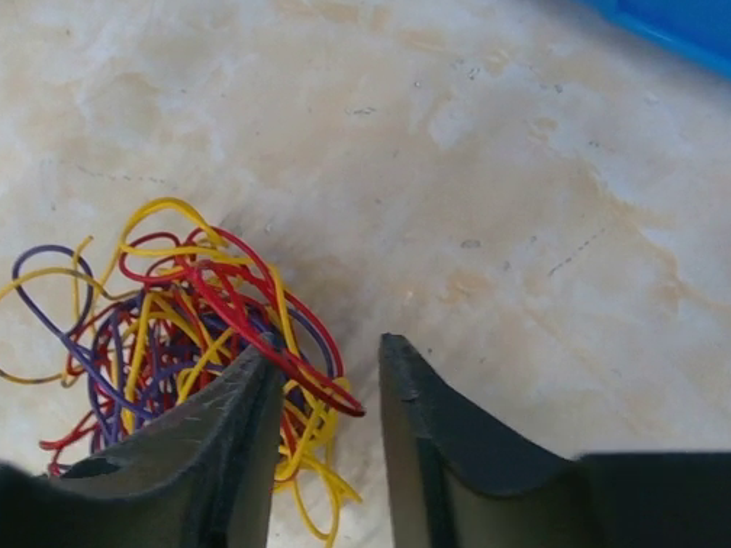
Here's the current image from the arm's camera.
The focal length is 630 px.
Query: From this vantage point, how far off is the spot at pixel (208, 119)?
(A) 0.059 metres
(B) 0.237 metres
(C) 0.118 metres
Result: B
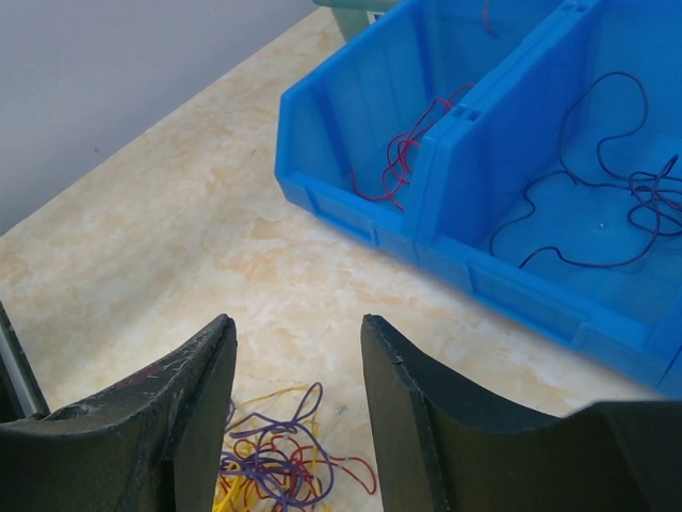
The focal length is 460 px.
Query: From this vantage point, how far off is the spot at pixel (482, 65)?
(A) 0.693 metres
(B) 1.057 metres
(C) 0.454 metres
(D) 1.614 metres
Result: C
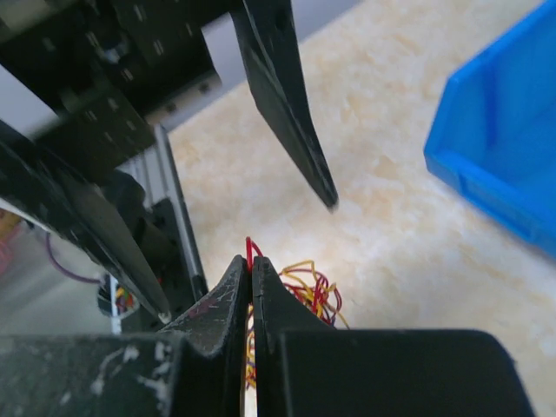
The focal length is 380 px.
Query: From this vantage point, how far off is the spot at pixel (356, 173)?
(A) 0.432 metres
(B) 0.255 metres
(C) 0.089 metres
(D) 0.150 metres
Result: A
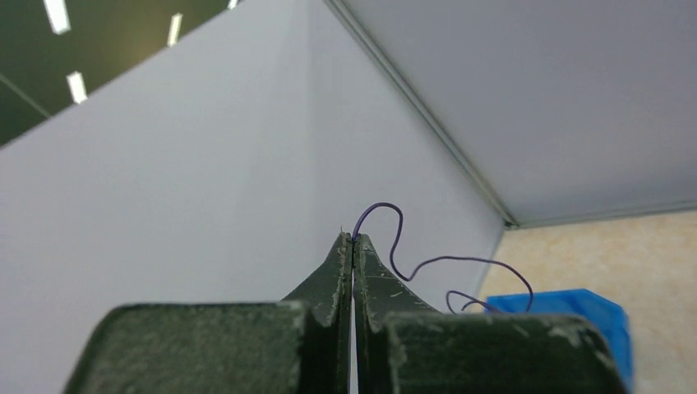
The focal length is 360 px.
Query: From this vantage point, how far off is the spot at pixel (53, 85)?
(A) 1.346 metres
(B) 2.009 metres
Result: B
